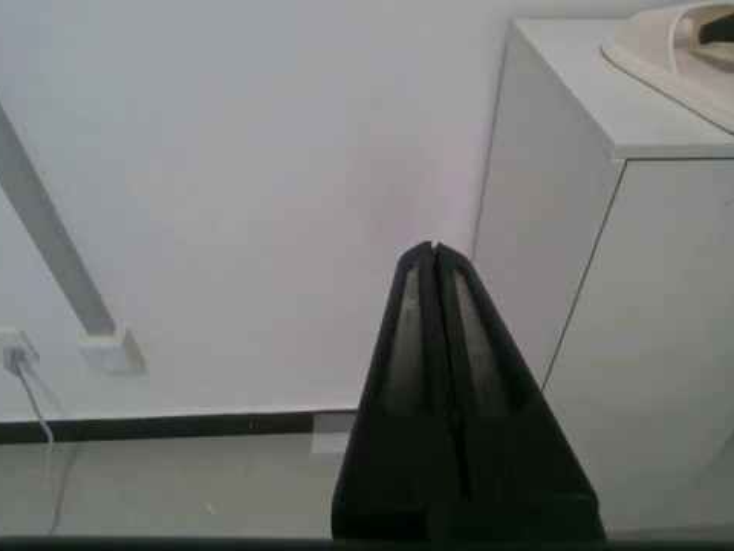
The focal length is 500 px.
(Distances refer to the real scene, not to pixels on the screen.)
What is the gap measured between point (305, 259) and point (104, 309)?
0.333m

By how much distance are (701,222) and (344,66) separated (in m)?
0.410

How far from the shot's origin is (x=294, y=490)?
3.110 feet

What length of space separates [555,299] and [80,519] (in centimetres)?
95.1

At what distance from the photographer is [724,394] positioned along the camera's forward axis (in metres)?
0.522

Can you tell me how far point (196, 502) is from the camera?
0.934 meters

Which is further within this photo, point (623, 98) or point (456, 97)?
point (456, 97)

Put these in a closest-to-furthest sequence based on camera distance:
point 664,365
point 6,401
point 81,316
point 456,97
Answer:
point 664,365 < point 456,97 < point 81,316 < point 6,401

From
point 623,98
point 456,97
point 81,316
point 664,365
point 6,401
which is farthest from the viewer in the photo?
point 6,401

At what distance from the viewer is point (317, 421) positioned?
998mm

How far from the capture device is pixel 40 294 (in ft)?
2.520

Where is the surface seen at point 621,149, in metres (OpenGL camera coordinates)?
(0.167, 0.083, -0.314)

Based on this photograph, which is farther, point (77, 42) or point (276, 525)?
point (276, 525)

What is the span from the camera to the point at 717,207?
0.345 m

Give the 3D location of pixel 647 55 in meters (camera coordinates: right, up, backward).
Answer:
(0.228, 0.179, -0.388)

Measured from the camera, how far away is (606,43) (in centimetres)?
43.6

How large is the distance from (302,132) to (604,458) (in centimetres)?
56.3

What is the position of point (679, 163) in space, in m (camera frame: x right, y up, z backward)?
(0.210, 0.076, -0.318)

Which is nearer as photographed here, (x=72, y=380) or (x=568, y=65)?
(x=568, y=65)

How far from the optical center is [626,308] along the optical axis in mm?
408

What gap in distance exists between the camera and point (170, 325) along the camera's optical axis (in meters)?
0.821

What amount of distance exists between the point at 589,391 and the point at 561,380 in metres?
0.044

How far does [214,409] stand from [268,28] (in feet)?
2.312
